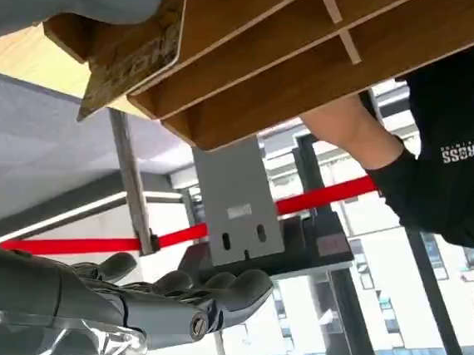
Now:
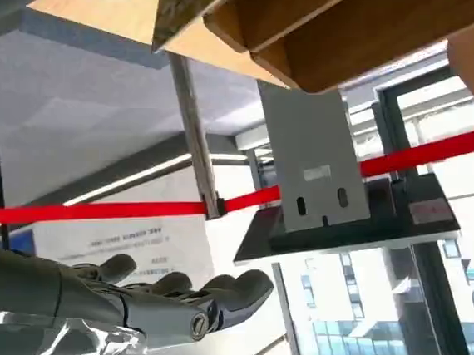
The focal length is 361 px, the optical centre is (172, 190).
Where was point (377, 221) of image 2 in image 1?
[290, 254]
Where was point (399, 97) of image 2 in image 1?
[314, 144]
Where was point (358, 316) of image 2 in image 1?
[290, 349]
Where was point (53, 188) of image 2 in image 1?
out of view
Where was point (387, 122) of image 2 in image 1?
[305, 166]
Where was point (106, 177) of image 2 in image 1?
[39, 214]
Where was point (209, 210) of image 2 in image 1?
[143, 246]
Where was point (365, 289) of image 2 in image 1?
[294, 323]
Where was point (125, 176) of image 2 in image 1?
[59, 213]
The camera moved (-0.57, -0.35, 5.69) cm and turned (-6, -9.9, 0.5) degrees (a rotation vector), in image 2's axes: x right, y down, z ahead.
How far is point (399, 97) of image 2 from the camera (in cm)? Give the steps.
In image 1: (314, 144)
Lens distortion: small
Corrected for the turn = (314, 144) rotated by (6, 9.9, -0.5) degrees = (395, 97)
Parallax in x = 395 - 399 = -4 px, too small to triangulate
Estimated depth ≈ 297.4 cm
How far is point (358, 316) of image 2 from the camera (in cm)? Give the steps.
In image 1: (290, 349)
Lens distortion: small
Corrected for the turn = (290, 349) rotated by (6, 9.9, -0.5) degrees = (359, 314)
Parallax in y = 314 - 316 = -2 px, too small to triangulate
Estimated depth ≈ 357.6 cm
